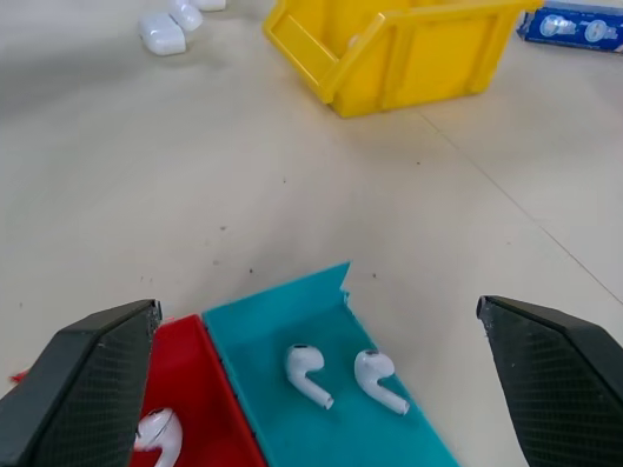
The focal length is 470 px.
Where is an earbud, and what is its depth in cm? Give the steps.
Pixel: (372, 365)
Opposite edges: (366, 349), (389, 408)
Size in pixels = √((389 - 366)² + (408 - 349)²) = 63 px
Real size ≈ 2.7 cm
Depth = focal length · real size / size in pixels = 470 · 2.7 / 63 = 20.1 cm
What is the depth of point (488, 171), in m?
0.342
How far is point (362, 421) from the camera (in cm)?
19.8
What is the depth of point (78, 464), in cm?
6.5
